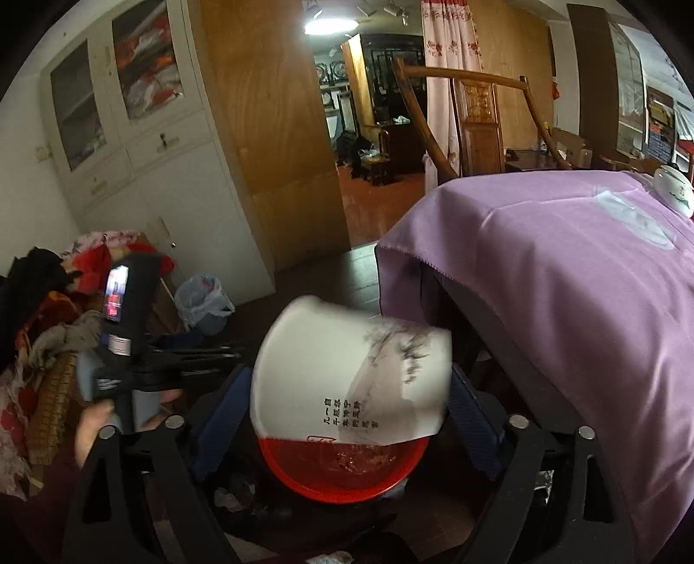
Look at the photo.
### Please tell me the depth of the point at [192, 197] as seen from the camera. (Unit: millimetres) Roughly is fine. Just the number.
949

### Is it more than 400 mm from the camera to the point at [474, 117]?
yes

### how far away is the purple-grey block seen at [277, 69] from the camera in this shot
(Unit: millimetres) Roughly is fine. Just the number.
not in this picture

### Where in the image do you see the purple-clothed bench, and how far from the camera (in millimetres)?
[564, 295], 136 mm

